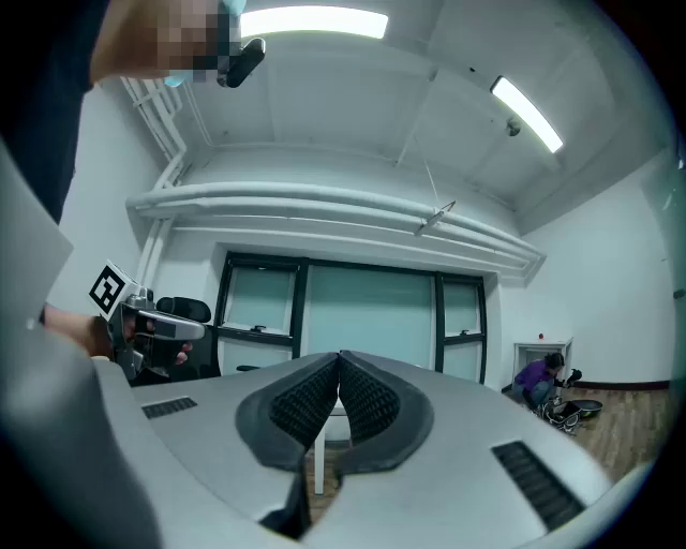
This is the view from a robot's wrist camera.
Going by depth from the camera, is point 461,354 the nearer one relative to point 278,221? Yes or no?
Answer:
no
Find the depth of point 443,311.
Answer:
about 187 centimeters
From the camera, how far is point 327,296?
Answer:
about 183 centimeters
